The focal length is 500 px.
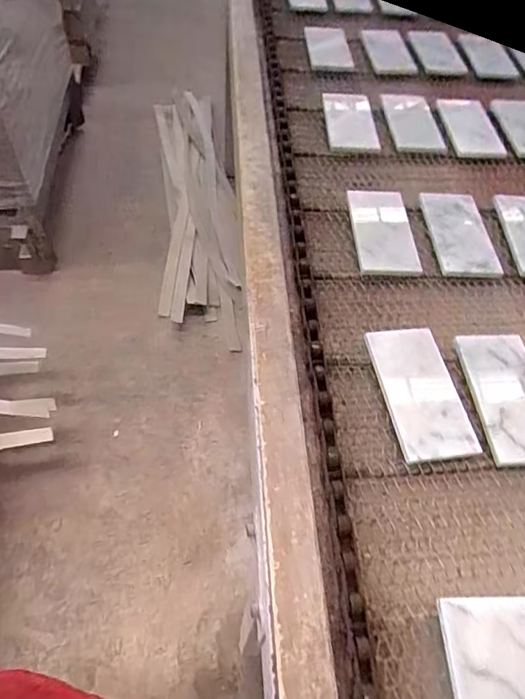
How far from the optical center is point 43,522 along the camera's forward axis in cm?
124.1

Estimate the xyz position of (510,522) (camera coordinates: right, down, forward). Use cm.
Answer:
(24.2, 16.8, 48.9)

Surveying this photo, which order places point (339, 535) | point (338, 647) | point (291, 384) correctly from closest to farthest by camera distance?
point (338, 647) < point (339, 535) < point (291, 384)

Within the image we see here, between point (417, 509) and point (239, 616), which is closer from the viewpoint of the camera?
point (417, 509)

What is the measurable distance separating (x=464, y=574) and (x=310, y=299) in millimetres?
336

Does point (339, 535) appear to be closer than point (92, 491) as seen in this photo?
Yes

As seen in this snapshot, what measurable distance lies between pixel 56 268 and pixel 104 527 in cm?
95.9

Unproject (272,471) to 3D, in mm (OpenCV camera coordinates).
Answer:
(10, 119, 490)

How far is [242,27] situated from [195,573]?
123.5 centimetres

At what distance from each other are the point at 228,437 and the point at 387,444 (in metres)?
0.941

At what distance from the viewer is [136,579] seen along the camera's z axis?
118.4 centimetres

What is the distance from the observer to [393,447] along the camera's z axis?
1.712 ft

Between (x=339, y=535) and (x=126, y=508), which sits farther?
(x=126, y=508)

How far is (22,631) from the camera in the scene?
3.657 feet

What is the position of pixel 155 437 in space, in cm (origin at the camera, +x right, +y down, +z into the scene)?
(-30.0, 24.9, 141.5)

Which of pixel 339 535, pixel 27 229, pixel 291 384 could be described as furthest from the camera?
pixel 27 229

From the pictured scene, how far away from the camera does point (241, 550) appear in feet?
4.055

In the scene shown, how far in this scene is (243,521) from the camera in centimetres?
128.5

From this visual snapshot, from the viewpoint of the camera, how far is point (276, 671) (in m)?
0.396

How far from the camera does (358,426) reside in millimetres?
539

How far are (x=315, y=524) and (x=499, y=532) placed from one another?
0.591 ft

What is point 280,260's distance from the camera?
67.0 centimetres

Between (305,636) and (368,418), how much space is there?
22.4cm
